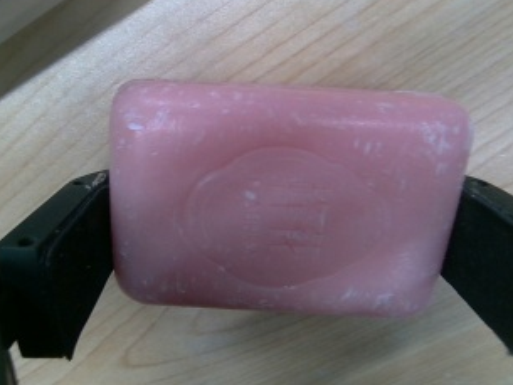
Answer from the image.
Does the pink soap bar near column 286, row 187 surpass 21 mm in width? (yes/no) Yes.
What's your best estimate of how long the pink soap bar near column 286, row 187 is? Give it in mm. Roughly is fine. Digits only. 66
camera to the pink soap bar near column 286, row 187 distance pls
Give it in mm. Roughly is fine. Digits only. 67
